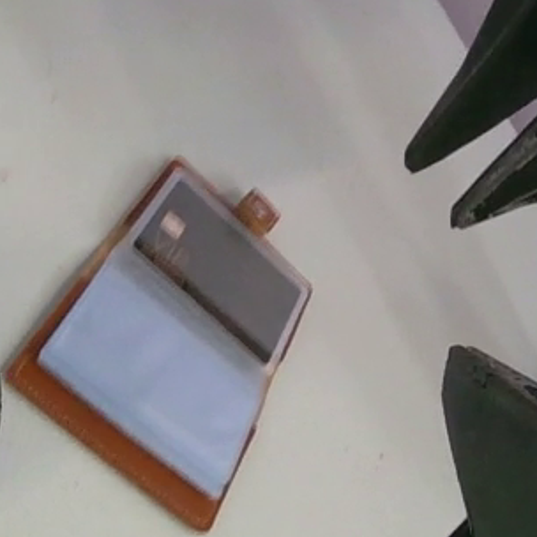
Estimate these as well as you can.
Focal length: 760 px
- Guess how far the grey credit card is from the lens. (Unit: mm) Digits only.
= 358
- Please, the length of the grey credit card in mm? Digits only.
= 87
